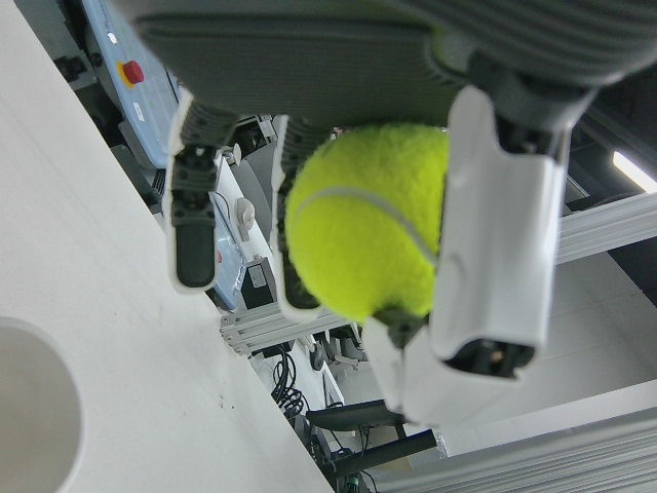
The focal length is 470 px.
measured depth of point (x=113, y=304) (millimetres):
457
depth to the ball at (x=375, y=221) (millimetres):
104
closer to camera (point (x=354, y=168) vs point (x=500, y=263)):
point (x=500, y=263)
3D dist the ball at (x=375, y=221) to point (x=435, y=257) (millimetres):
16
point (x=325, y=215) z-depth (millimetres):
104
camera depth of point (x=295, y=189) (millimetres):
115
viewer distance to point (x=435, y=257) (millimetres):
105
